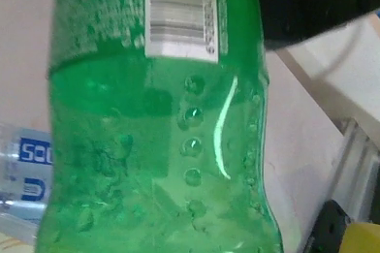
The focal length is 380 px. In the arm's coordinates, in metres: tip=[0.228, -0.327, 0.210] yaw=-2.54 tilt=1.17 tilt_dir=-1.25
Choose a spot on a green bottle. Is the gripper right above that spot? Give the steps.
Green bottle: pixel (161, 162)
Going straight down, the gripper lands at: (148, 245)
Gap right in the picture ≈ -0.010 m (as if seen from straight overhead; perspective puts the point's pixel right of the landing spot)
Gap up in the picture ≈ 0.010 m
Picture right, in the arm's axes = (cos(yaw), sin(yaw)) = (cos(-2.54), sin(-2.54)) = (-0.824, -0.566)
Picture up, in the arm's axes = (-sin(yaw), cos(yaw)) = (0.566, -0.824)
Move = gap right · picture right + gap up · picture up = -0.010 · (-0.824, -0.566) + 0.010 · (0.566, -0.824) = (0.014, -0.003) m
Target = tip + move = (0.228, -0.327) + (0.014, -0.003) = (0.242, -0.330) m
Length of the move = √(0.014² + (-0.003)²) = 0.014 m
Lined up (within 0.02 m)? 0.014 < 0.02, so yes
